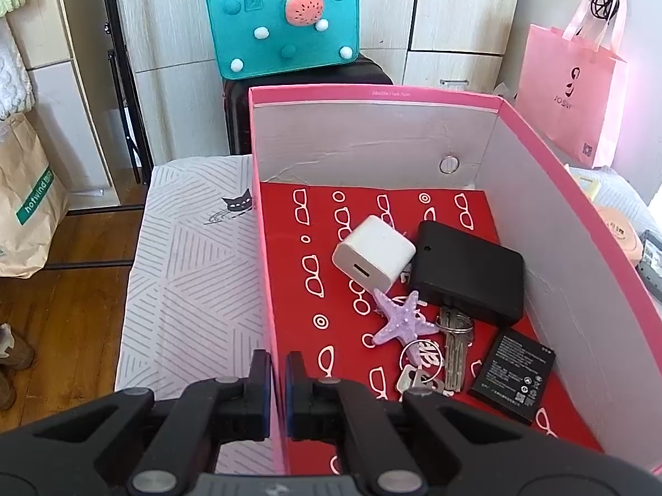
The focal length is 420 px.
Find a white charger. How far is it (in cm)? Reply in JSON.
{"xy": [375, 253], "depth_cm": 26.1}
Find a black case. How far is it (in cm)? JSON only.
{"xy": [362, 71], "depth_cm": 82.4}
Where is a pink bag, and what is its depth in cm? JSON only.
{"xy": [571, 96], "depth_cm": 72.4}
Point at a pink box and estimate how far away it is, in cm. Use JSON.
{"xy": [384, 136], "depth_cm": 30.3}
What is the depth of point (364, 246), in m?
0.26
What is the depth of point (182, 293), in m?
0.28
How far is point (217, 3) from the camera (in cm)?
63.0
